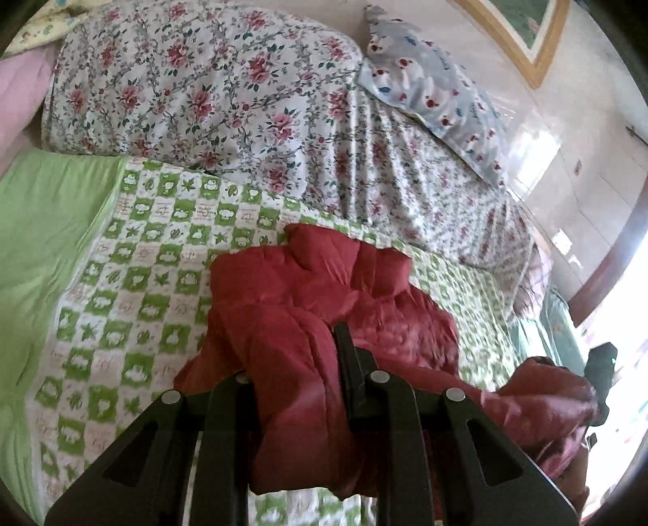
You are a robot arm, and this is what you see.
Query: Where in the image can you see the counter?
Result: No counter visible.
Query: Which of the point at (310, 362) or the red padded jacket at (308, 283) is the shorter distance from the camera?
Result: The point at (310, 362).
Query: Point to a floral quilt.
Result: (194, 89)
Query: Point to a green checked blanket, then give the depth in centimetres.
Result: (133, 259), 32.1cm
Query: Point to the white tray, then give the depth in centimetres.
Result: Not visible.
